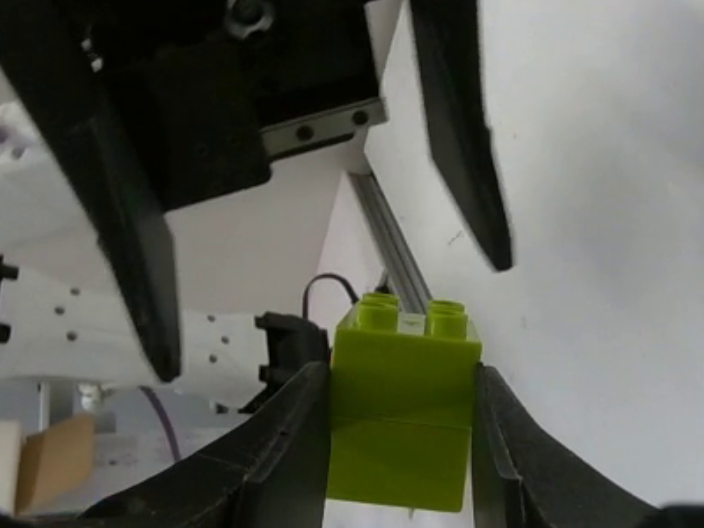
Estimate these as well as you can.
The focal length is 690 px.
the surface at 330,198 distance to camera: 34.0 inches
depth offset the surface at 544,312 relative to the surface at 495,254: 9.9 inches
the surface at 342,430-to-surface at 701,171 depth gap: 8.4 inches
estimated depth of the surface at 548,469: 3.4 inches
camera range to the surface at 521,483: 3.2 inches
